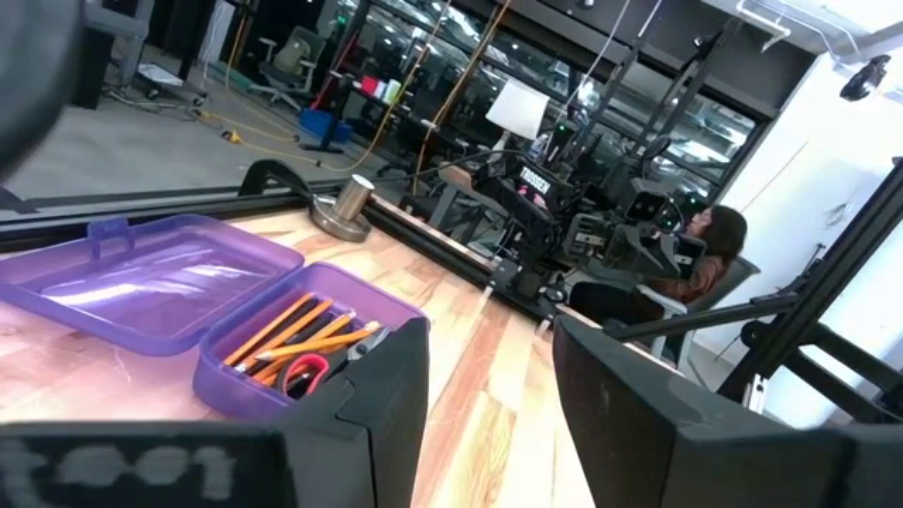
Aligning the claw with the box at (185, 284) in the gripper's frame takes 0.243 metres left and 0.099 metres down.
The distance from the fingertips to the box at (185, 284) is 0.371 metres.
